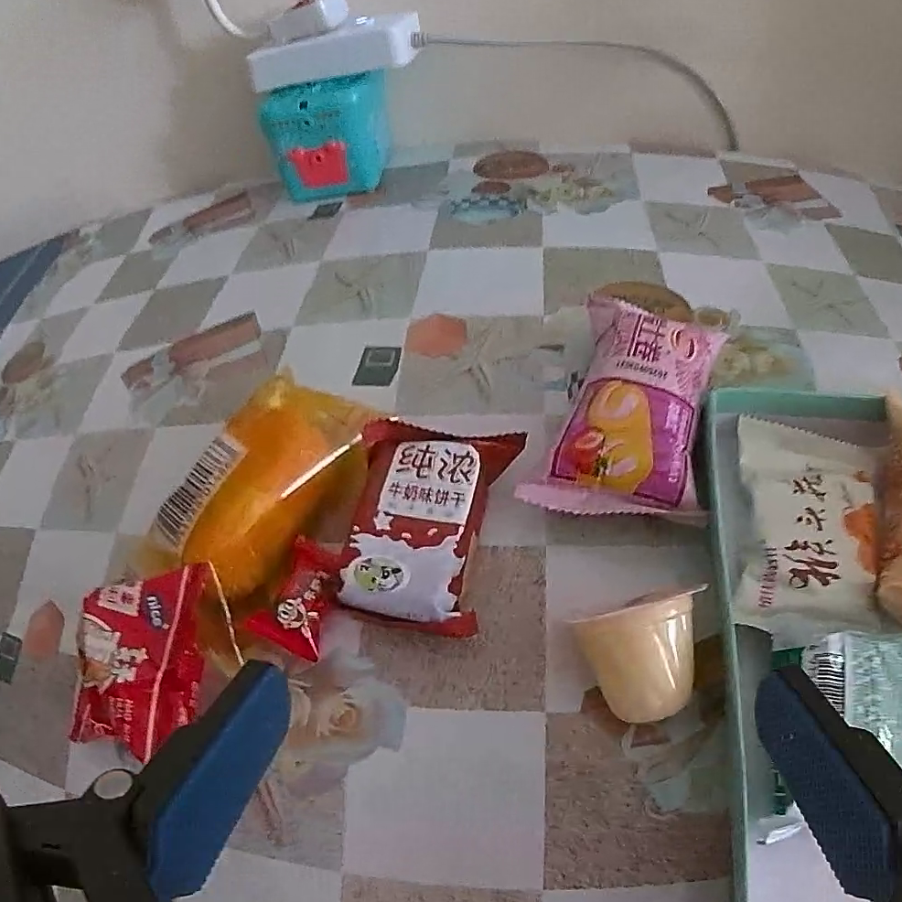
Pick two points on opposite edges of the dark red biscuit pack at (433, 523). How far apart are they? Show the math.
True size ≈ 4.4 cm
Opposite edges: (356, 507), (477, 533)
Size in pixels = √((477 - 356)² + (533 - 507)²) = 124 px
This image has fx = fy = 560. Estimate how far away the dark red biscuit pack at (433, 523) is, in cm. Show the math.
Depth = focal length · true size / size in pixels = 560 · 4.4 / 124 = 19.9 cm
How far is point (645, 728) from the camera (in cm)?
17.6
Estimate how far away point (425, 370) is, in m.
0.257
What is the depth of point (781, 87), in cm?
32.0
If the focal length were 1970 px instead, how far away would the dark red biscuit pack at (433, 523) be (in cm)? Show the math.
Depth = focal length · true size / size in pixels = 1970 · 4.4 / 124 = 69.9 cm
